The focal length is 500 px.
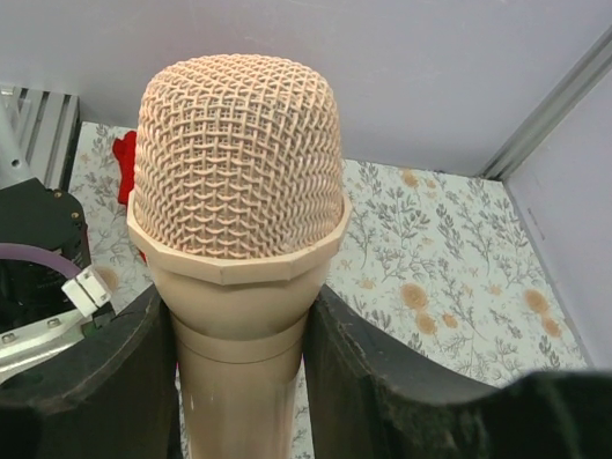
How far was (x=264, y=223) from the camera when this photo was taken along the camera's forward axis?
9.9 cm

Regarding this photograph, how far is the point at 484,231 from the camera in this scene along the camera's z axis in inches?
32.45

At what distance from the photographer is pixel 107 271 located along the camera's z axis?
0.558m

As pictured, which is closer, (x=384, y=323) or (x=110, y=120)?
(x=384, y=323)

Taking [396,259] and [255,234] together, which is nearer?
[255,234]

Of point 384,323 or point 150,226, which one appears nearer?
point 150,226

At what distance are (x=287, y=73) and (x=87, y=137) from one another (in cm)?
64.7

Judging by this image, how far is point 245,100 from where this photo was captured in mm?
94

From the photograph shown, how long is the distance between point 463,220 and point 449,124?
15.9 centimetres

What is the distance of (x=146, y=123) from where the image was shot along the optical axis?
9.9 centimetres

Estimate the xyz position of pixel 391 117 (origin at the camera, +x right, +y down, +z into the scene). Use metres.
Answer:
(0.134, -0.179, 0.819)

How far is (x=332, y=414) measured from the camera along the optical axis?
0.094 m

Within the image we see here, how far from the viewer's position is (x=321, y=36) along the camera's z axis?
68.3 cm

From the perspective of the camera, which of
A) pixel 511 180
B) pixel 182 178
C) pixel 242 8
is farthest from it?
pixel 511 180

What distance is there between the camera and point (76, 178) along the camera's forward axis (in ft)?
2.029

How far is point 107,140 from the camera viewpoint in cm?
67.2

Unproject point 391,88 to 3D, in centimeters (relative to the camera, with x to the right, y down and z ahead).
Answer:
(12.6, -21.2, 77.1)

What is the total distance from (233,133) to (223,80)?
1.1 cm

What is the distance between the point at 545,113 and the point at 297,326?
0.834 metres

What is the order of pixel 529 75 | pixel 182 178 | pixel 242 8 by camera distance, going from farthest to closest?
1. pixel 529 75
2. pixel 242 8
3. pixel 182 178

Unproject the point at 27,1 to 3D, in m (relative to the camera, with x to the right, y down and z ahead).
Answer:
(-0.346, -0.284, 0.579)
